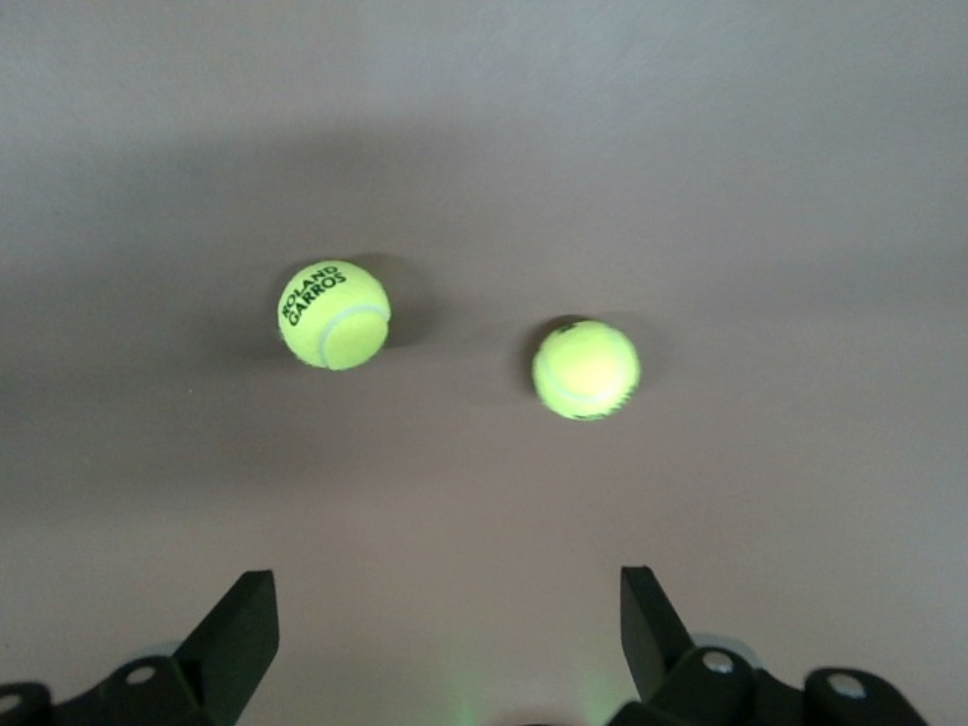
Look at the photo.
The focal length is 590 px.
- Determine if the tennis ball seen at column 335, row 306 is positioned left of the end effector. (yes/no)
- Yes.
- how far away is the tennis ball seen at column 335, row 306 from the camera in this shot
Use cm.
- Maybe 33.9 cm.
- From the camera's perspective on the wrist, up or down to point at the tennis ball seen at column 335, row 306?
- I'd say up.
